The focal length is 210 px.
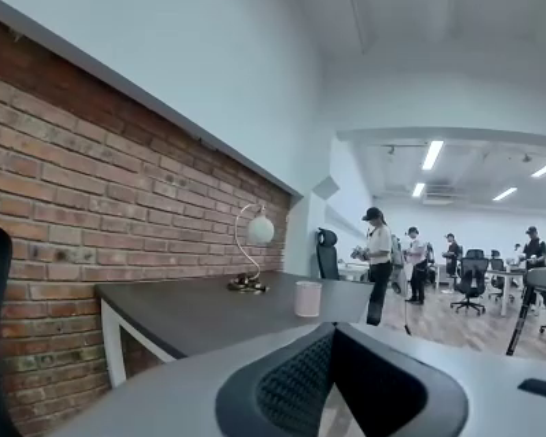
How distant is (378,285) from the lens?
223.2 centimetres

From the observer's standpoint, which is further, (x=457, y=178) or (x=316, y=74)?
(x=457, y=178)

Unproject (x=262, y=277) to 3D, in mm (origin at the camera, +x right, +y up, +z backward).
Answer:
(-77, -371, -1308)

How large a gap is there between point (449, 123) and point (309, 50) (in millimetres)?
1604

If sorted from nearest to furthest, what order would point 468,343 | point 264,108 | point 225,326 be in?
point 225,326 < point 264,108 < point 468,343

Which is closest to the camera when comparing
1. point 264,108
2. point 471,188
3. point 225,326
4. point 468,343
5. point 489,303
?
point 225,326

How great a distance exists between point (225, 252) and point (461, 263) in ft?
12.19

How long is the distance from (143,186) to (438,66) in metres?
2.76

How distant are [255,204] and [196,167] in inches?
17.23

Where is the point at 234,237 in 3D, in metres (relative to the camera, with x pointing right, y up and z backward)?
(-0.243, -0.120, -1.339)

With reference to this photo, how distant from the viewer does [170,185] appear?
95.9 cm

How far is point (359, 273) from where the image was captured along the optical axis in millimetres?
2232

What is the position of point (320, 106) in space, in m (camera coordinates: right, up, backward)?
(0.479, 1.255, -2.082)

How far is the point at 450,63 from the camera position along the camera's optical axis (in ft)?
4.45

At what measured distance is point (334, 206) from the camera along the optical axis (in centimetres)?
267.4

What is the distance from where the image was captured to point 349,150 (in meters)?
3.44

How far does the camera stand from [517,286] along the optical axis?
2.77 m

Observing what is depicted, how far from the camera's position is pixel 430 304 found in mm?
3113

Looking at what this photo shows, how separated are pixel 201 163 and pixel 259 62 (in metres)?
0.77

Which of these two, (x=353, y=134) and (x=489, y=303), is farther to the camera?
(x=489, y=303)

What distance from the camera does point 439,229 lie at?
428.3cm

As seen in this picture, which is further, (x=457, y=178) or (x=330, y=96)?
(x=457, y=178)

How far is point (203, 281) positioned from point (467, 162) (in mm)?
5284
